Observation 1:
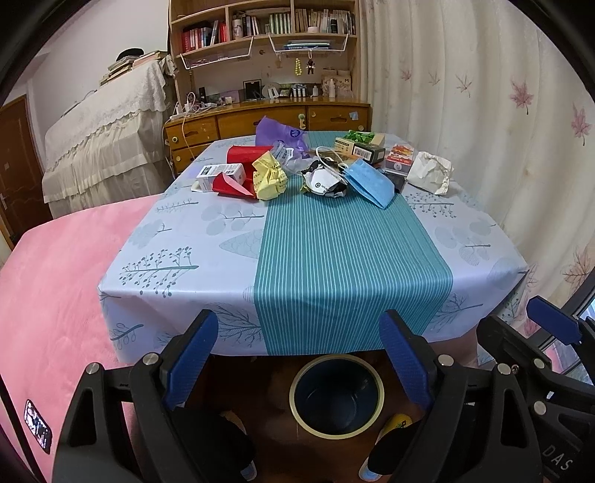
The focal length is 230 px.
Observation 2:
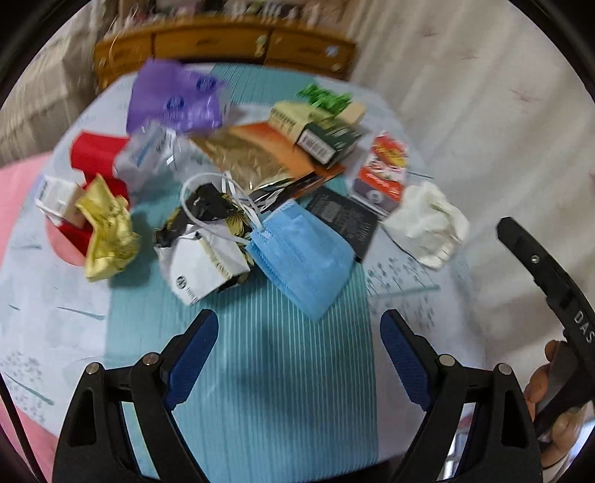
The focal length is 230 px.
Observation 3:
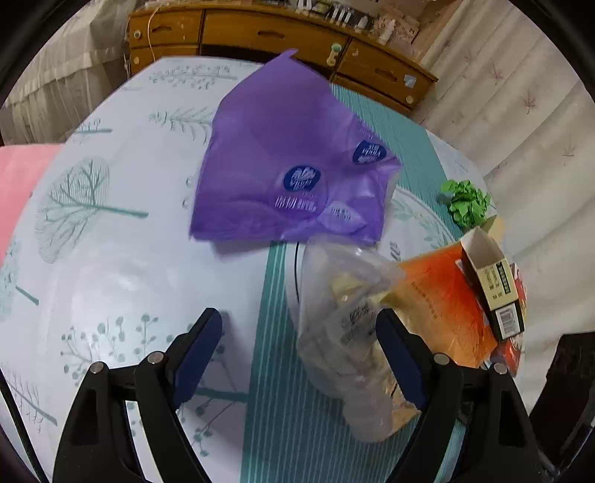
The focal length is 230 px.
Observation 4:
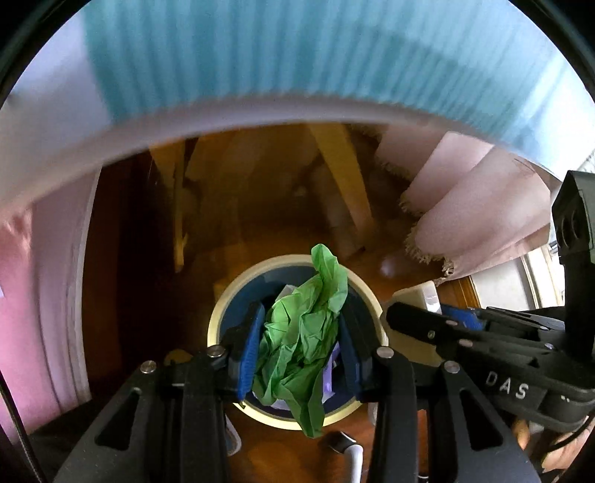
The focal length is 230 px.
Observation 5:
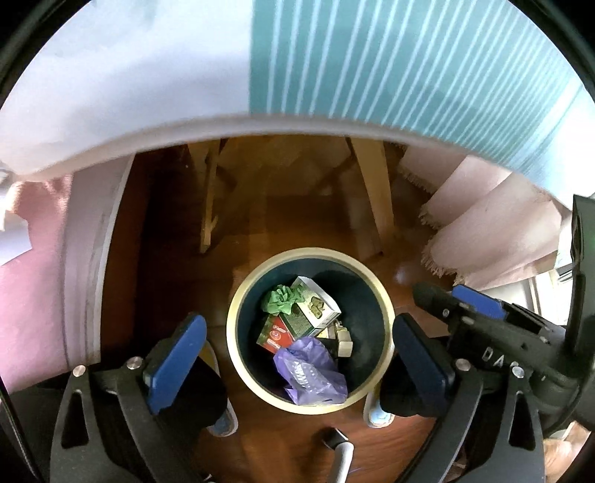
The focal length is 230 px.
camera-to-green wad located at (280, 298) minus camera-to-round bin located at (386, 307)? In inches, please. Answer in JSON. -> {"result_in": 2.5}
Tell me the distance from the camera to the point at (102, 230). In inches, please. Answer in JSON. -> {"result_in": 10.0}
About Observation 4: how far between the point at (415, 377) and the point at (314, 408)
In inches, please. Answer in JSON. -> {"result_in": 2.3}
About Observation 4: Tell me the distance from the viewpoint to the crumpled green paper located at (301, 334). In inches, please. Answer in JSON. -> {"result_in": 4.2}
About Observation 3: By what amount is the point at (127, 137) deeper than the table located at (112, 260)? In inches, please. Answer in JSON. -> {"result_in": 1.4}
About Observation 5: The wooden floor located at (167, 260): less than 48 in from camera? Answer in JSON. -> {"result": true}
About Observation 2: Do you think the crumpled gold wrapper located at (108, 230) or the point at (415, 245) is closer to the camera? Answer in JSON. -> {"result": "crumpled gold wrapper located at (108, 230)"}
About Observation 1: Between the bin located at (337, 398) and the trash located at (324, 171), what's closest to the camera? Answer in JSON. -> {"result": "trash"}
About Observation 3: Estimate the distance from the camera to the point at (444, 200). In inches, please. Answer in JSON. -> {"result_in": 9.3}
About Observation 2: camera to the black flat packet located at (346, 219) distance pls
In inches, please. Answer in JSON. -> {"result_in": 8.4}
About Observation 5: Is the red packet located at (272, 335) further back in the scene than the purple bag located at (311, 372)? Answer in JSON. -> {"result": true}
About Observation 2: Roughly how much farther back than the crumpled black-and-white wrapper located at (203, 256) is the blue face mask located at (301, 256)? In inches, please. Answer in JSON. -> {"result_in": 1.3}
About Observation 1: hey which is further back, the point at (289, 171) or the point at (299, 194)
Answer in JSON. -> {"result": "point at (289, 171)"}
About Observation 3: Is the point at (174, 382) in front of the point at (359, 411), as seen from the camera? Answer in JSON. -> {"result": true}
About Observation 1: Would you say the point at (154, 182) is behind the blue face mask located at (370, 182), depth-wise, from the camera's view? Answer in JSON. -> {"result": true}
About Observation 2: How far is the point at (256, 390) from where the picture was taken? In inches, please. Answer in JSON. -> {"result_in": 5.4}
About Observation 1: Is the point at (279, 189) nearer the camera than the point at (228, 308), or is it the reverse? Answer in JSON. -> {"result": "point at (228, 308)"}
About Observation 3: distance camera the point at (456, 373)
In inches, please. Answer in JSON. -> {"result_in": 2.2}
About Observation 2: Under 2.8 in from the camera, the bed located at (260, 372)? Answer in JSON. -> {"result": false}
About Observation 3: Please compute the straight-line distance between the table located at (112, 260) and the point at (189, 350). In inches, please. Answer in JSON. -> {"result_in": 3.3}
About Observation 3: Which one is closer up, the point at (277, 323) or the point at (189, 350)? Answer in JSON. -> {"result": "point at (189, 350)"}
